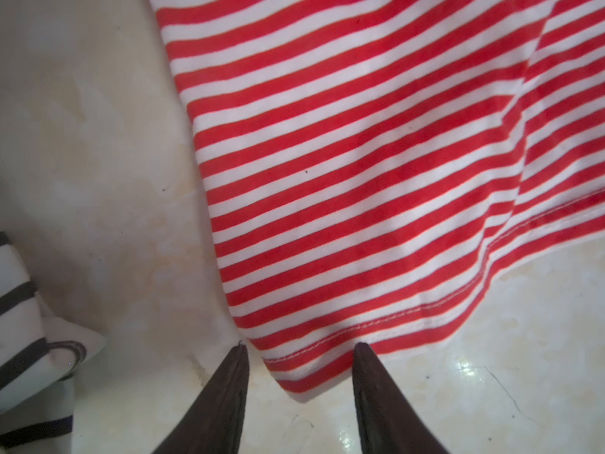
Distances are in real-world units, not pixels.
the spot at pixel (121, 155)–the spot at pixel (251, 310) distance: 73 mm
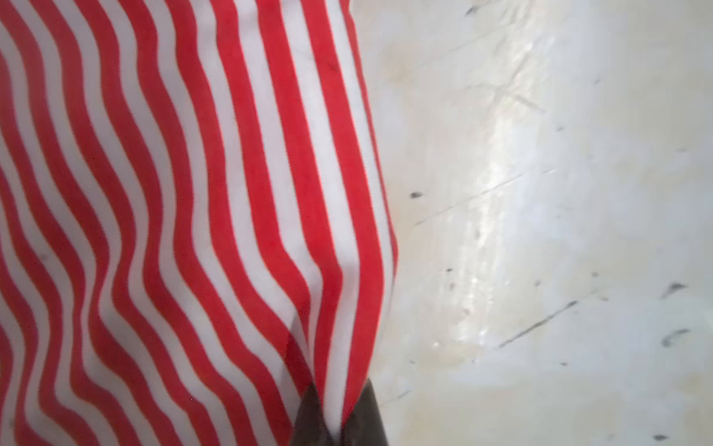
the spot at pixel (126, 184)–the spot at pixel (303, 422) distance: 70 mm
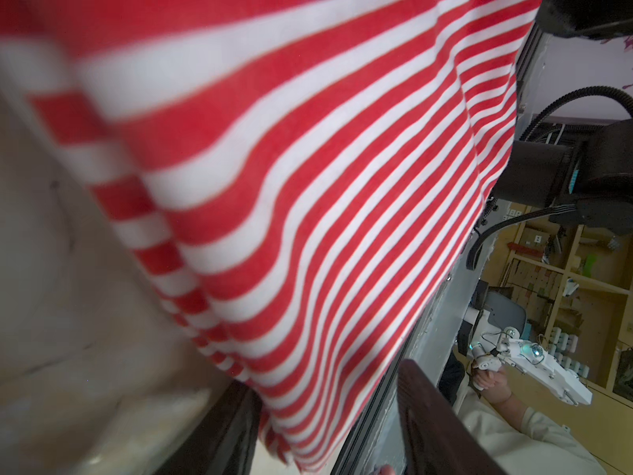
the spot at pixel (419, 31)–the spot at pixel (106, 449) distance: 125 mm
